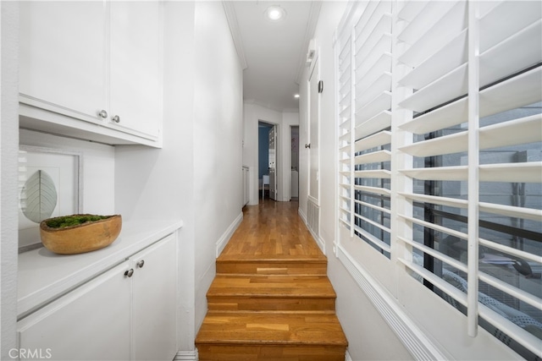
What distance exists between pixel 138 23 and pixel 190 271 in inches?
57.1

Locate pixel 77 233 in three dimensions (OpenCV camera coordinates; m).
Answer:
(-0.68, 0.19, 0.70)

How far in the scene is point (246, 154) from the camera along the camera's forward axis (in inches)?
196

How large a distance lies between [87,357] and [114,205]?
34.1 inches

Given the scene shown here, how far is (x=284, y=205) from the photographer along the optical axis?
5008 mm

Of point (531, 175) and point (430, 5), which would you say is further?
point (430, 5)

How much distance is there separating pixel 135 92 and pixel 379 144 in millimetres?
1235

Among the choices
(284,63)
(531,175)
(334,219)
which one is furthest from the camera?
(284,63)

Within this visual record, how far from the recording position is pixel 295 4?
2133 millimetres

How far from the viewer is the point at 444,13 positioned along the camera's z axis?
540 mm

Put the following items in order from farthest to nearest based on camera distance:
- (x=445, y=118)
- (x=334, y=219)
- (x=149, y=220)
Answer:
(x=334, y=219)
(x=149, y=220)
(x=445, y=118)

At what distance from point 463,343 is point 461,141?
0.50m

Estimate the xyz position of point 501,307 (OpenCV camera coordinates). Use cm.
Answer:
(58, 32, 50)

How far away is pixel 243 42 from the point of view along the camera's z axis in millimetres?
2785

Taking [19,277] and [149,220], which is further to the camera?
[149,220]

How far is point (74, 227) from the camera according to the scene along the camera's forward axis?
69 cm

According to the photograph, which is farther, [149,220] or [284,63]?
[284,63]

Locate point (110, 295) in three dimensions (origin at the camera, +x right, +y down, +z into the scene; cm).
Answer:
(-61, 43, 75)

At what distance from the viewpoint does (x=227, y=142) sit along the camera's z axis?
2.29m

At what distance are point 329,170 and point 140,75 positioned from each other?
57.1 inches

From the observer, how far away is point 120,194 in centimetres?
128

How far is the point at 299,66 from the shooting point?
333 centimetres

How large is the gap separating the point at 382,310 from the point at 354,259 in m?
0.35
